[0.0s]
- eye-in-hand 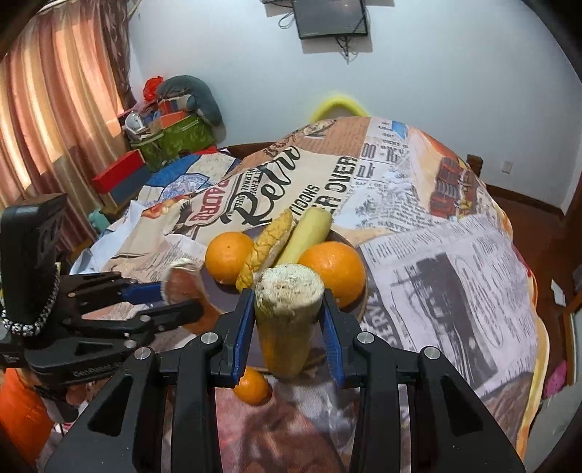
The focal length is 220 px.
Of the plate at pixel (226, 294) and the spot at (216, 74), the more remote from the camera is the spot at (216, 74).
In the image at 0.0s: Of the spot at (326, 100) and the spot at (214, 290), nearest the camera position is the spot at (214, 290).
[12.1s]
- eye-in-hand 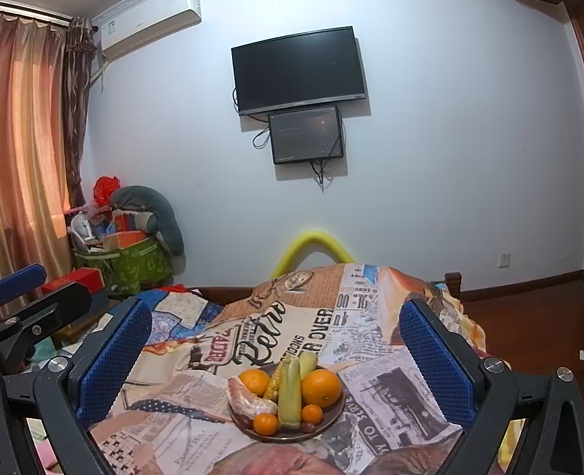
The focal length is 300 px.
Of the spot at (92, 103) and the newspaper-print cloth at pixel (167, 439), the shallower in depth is the newspaper-print cloth at pixel (167, 439).
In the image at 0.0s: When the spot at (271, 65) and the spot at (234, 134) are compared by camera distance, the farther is the spot at (234, 134).
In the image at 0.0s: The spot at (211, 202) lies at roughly 397 mm from the camera.
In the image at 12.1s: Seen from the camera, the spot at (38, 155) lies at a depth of 1369 mm.
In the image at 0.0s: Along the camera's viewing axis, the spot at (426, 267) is 227 mm out.
